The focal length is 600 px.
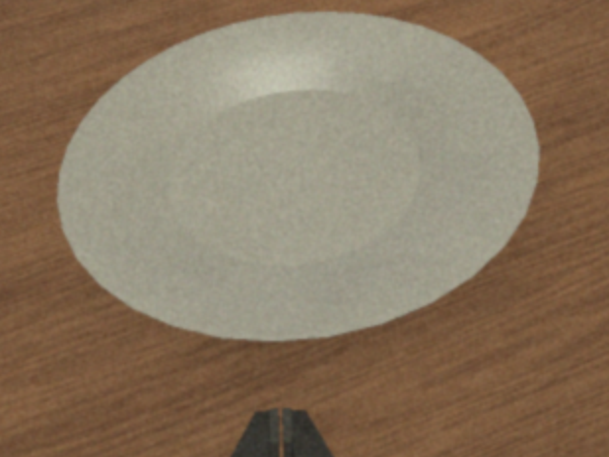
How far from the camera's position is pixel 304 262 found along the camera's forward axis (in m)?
0.190

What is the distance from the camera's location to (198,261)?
189 millimetres

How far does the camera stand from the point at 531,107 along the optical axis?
0.771ft

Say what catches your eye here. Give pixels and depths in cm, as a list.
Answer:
- plate (298,176): 21.5 cm

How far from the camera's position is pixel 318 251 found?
0.631 ft

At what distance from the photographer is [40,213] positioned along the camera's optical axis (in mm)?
220

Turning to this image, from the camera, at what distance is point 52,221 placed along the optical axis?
21.6cm

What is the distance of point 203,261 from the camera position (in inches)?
7.45

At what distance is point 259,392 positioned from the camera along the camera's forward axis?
0.167 meters

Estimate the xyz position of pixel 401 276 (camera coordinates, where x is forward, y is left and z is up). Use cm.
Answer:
(17.1, -2.7, -1.3)
